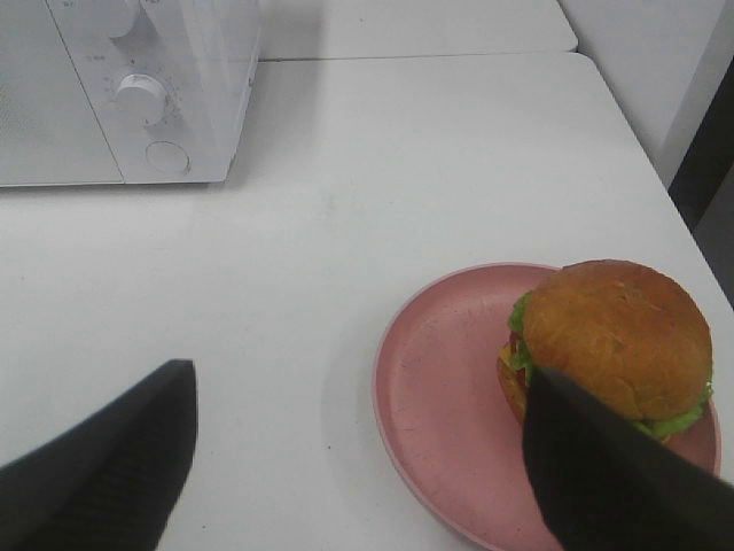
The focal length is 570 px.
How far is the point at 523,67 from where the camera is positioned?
67.1 centimetres

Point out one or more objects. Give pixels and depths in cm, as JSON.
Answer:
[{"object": "round pink plate", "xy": [436, 403], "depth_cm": 37.8}, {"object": "burger", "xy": [615, 333], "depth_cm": 30.2}]

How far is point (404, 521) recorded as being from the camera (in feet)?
1.102

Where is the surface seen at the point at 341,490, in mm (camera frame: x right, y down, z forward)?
(-16, 143, 349)

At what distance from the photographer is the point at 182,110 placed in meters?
0.470

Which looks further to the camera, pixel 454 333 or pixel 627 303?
pixel 454 333

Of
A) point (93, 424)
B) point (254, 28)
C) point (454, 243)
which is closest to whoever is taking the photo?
point (93, 424)

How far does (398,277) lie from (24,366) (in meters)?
0.282

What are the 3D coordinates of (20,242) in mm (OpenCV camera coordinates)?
(-301, -10, 502)

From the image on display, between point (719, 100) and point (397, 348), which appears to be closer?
point (397, 348)

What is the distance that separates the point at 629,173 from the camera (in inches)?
21.21

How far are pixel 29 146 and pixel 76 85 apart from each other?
0.084 metres

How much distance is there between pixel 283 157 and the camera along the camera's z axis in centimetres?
57.0

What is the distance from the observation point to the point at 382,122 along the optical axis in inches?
23.91

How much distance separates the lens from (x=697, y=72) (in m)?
0.499

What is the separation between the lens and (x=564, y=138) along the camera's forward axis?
57.9 cm

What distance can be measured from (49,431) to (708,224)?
1.957 feet
